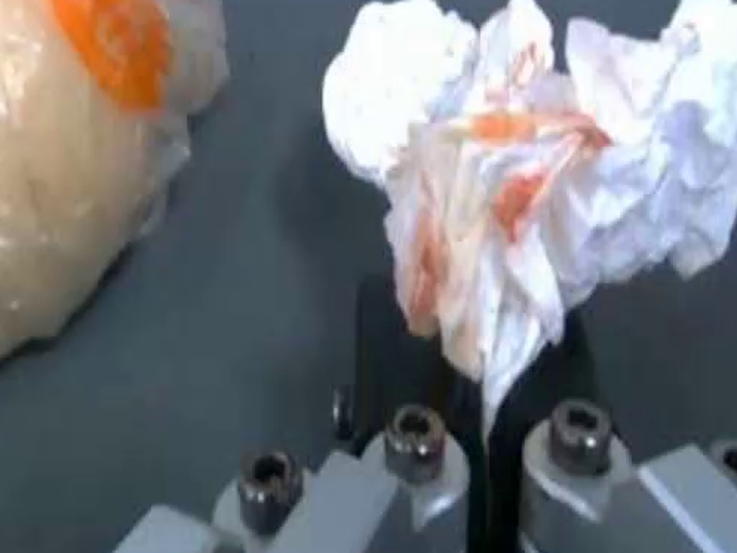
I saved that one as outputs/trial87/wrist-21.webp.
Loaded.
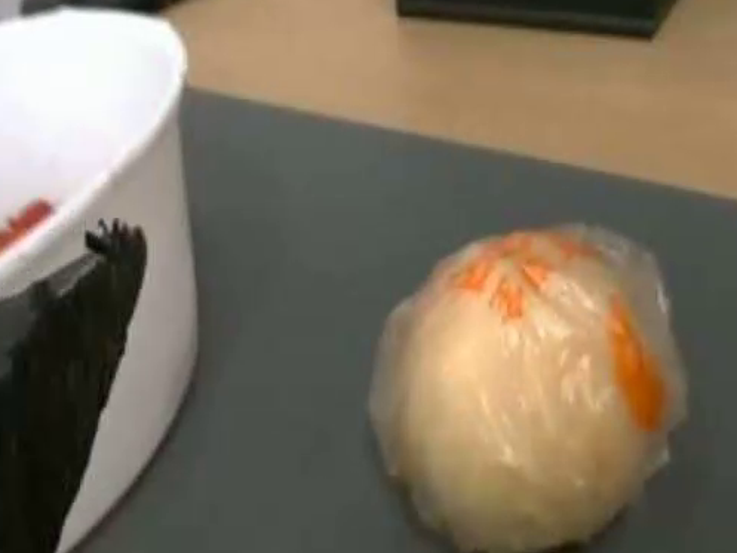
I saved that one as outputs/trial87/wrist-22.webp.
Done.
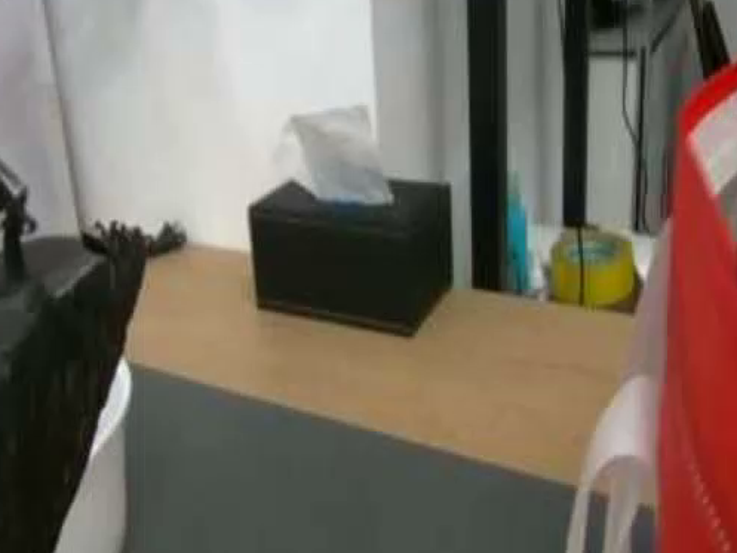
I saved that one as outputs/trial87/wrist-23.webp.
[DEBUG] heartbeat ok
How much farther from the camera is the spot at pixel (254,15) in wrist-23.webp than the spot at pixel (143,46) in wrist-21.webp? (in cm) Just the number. 78.8
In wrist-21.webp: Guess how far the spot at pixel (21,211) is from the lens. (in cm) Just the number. 10.8
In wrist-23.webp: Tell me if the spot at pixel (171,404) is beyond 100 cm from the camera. no
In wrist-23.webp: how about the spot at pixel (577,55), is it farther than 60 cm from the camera yes
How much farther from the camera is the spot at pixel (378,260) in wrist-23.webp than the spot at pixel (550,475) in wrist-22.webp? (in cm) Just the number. 56.3
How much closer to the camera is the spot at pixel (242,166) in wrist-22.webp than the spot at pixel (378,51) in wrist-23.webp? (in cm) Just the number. 43.6
